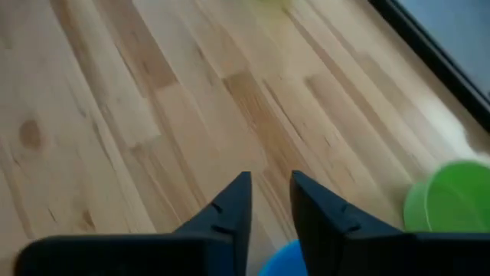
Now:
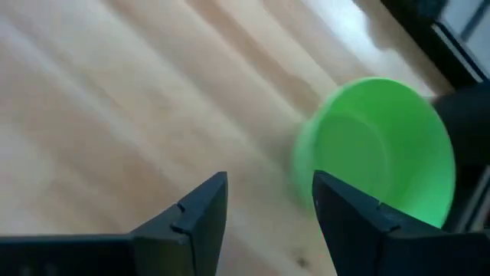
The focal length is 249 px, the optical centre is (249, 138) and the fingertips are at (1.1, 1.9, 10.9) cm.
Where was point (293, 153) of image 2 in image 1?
[405, 202]
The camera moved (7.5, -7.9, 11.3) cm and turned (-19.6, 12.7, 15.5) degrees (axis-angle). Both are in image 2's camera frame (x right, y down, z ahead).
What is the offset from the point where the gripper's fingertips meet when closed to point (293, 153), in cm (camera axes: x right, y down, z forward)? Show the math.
Match in image 1: (405, 202)
Lens distortion: small
Corrected for the turn = (405, 202) rotated by (19.6, -12.7, -15.5) degrees = (336, 82)
Shift in y = 82 - 153 = -71 px
Pixels from centre = 82 - 138 = -56 px
Depth = (focal length · move down - pixels from centre · move ahead) / shift = (249 · (-7.9) - (-56) · 11.3) / (-71) = (-1967.1 - (-632.8)) / (-71) = -1334.3 / (-71) = 18.8 cm
Right of the camera = (x - centre x) · depth / focal length = (293 - 249) · 18.8 / 249 = 3.3 cm
Down from the camera = (y - centre y) · depth / focal length = (153 - 138) · 18.8 / 249 = 1.1 cm
From the fingertips = (right, down, depth) - fingertips = (3.3, 1.1, 18.8) - (1.1, 1.9, 10.9) = (2.2, -0.8, 7.9) cm
If I closed now, would that point be between the fingertips? no
